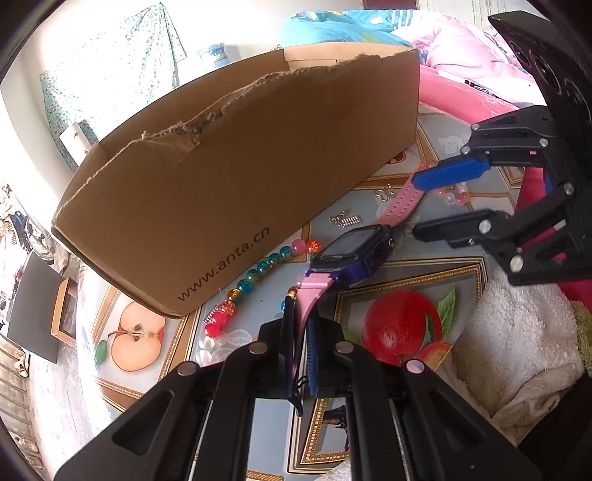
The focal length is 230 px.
How far does the camera sit from the spot at (367, 166)? Give it in cm. Number only.
Answer:
18
Camera-wise, the spot at (151, 267) or the spot at (330, 205), which is closer?
Answer:
spot at (151, 267)
What's the camera's distance to the spot at (120, 302)? Give it in cm. Number only.
Answer:
17
